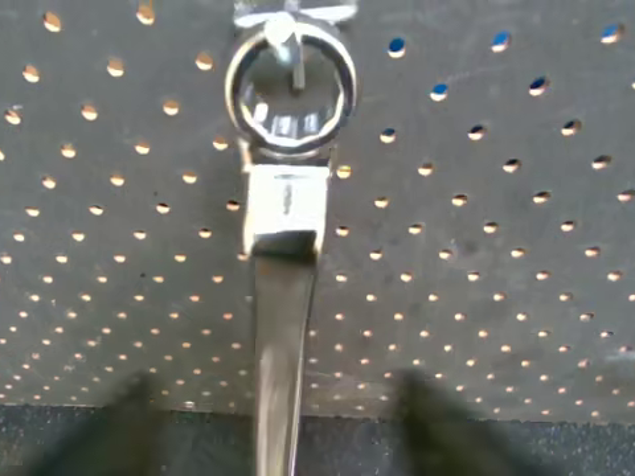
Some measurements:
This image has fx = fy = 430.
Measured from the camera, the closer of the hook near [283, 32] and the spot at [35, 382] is the hook near [283, 32].
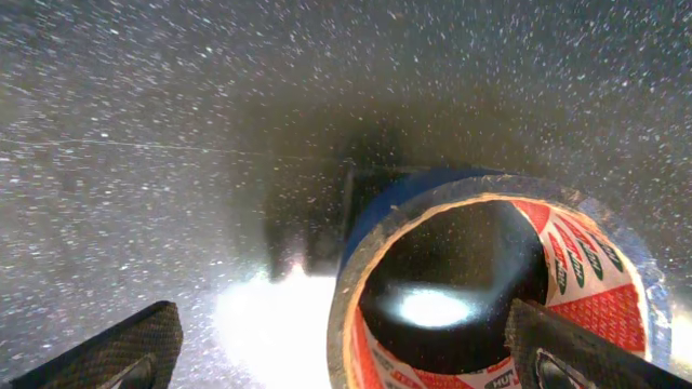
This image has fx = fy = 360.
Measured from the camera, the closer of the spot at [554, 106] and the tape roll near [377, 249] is the tape roll near [377, 249].
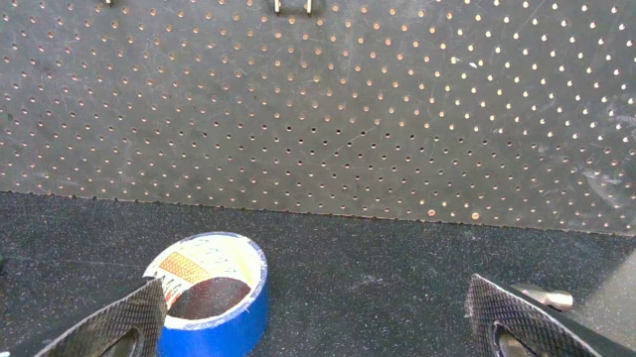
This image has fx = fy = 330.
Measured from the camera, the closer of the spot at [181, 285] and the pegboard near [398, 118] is the spot at [181, 285].
